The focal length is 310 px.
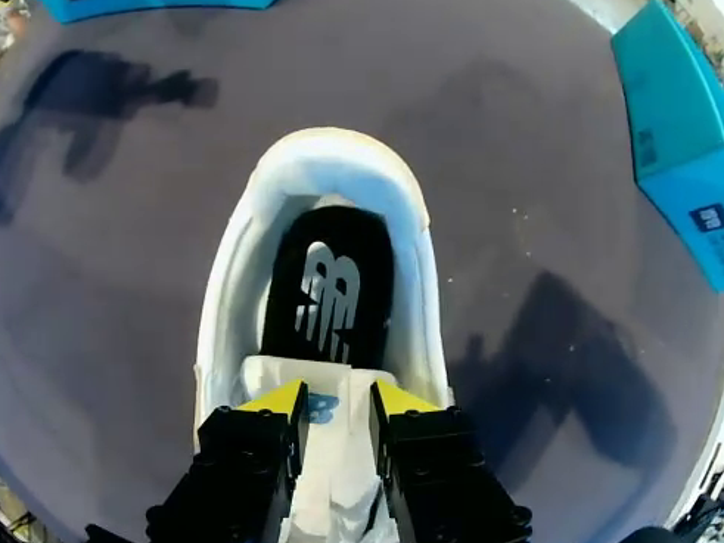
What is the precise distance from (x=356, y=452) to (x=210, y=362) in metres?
0.07

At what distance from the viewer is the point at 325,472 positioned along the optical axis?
0.366ft

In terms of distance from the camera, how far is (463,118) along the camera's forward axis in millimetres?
207

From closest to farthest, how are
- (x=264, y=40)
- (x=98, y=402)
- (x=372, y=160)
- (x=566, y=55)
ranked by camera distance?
(x=372, y=160), (x=98, y=402), (x=264, y=40), (x=566, y=55)

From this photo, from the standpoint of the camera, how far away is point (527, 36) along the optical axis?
0.753 ft

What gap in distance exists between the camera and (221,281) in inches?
3.99

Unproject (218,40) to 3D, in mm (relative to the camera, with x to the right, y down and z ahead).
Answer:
(-117, -195, 187)

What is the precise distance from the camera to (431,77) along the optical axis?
8.12 inches

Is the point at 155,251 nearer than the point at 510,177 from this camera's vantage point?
Yes

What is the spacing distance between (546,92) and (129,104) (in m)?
0.38

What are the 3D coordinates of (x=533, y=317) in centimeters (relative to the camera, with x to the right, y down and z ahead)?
(12.7, 3.4, 20.4)

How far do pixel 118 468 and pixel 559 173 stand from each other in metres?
0.44

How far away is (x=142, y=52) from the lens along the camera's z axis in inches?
6.99

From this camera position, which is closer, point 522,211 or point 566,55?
point 522,211

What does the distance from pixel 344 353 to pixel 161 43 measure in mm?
303

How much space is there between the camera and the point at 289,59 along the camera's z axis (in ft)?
0.63

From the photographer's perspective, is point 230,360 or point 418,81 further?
point 418,81

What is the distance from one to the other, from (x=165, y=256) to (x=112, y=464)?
185 millimetres

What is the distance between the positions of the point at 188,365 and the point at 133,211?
11.4 centimetres

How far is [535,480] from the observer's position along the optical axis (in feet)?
0.65

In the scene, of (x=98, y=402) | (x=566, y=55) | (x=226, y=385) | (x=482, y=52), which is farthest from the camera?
(x=566, y=55)

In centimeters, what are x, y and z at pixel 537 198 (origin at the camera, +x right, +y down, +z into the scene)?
(13.8, -5.6, 21.1)

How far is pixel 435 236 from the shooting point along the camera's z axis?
19.7 cm
